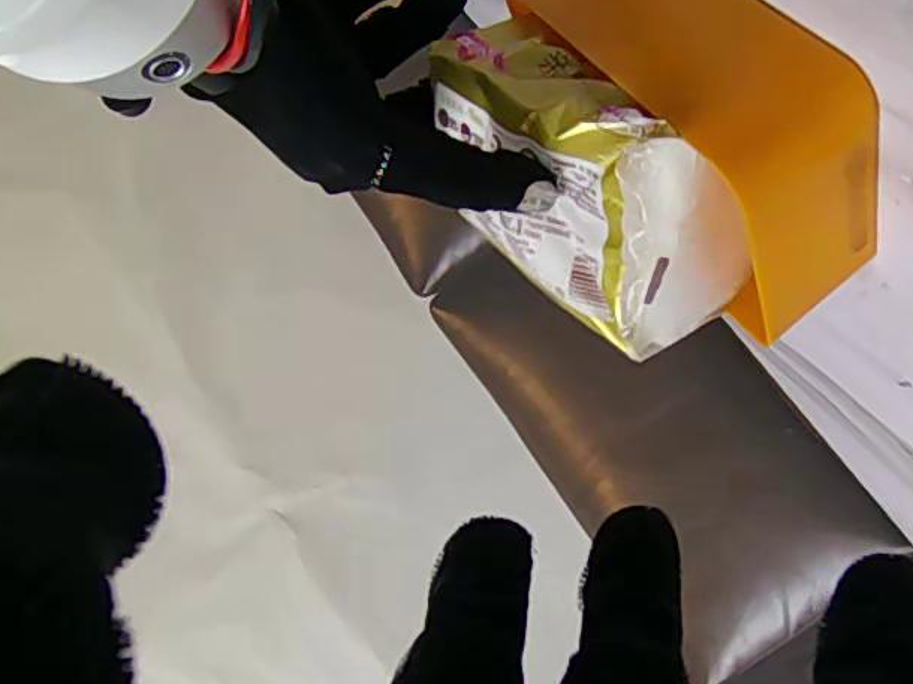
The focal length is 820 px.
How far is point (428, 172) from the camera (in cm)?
29.0
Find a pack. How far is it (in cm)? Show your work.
Pixel: (588, 198)
Edge pixels: (433, 55), (722, 311)
Span in the image = sqrt((722 - 433)^2 + (311 - 55)^2) = 386 px
Real span: about 15.1 cm
Distance from the camera = focal length * real span / span in the image = 820 * 15.1 / 386 = 32.1 cm
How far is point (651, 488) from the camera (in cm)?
62.8
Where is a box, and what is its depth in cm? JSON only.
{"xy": [740, 93], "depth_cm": 28.1}
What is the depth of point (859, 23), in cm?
25.5
